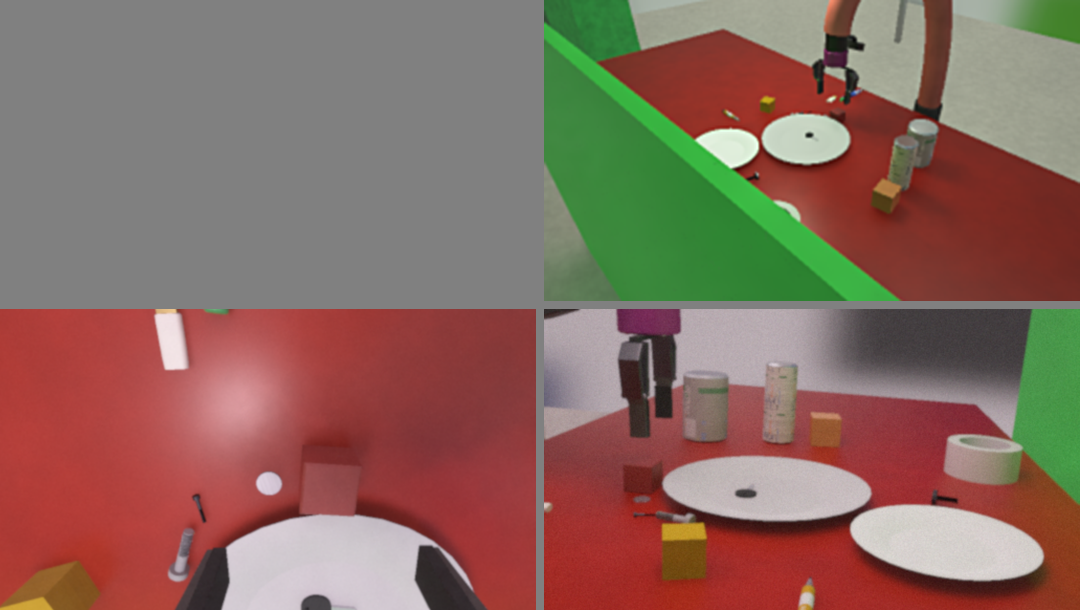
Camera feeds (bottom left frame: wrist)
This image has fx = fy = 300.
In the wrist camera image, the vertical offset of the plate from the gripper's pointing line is eight centimetres down.
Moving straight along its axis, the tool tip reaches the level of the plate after eight centimetres.
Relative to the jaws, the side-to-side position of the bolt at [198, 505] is eight centimetres to the left.
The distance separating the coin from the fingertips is eight centimetres.
